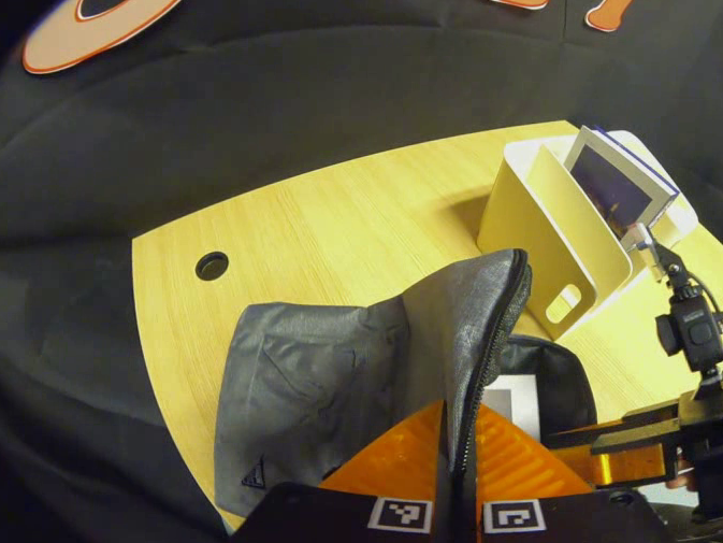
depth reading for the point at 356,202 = 58.2 centimetres
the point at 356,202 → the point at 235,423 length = 42.7 centimetres
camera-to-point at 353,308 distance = 43.3 centimetres
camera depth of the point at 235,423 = 33.8 centimetres
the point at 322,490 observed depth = 7.1 centimetres
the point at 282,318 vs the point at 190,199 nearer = The point at 282,318
